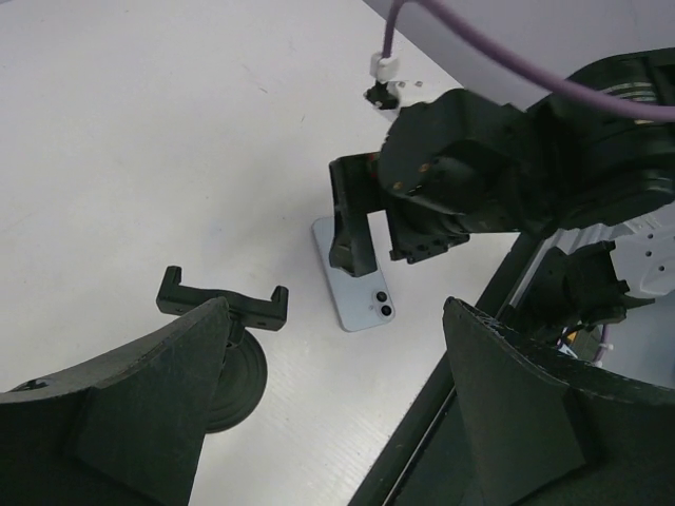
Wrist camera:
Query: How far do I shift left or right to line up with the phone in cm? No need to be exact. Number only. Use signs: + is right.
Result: 3
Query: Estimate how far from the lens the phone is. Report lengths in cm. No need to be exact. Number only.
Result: 50
